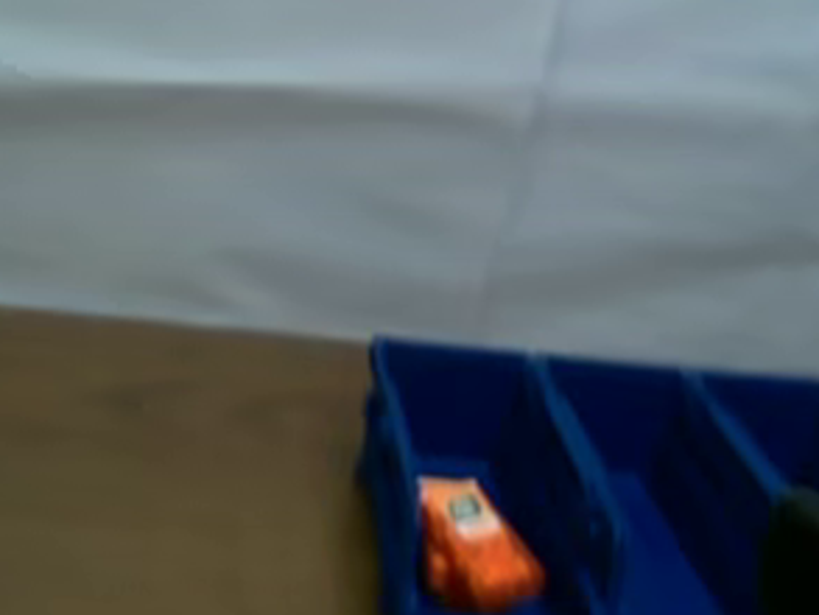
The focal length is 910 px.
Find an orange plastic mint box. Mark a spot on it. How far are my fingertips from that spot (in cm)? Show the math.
Where the fingertips would meet: at (305, 542), depth ≈ 9.6 cm
Orange plastic mint box: at (484, 577), depth ≈ 42.4 cm
Forward = object depth - fingertip depth = 42.4 - 9.6 = 32.8 cm
Right of the fingertips ≈ 8.5 cm
Down from the fingertips ≈ 13.8 cm
Total distance = √(forward² + right² + down²) = √(32.8² + 8.5² + 13.8²) = 36.6 cm
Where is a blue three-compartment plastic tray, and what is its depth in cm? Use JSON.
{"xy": [635, 459], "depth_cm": 56.5}
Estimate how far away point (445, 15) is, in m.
0.592
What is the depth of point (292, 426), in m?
0.578
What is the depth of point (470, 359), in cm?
53.3
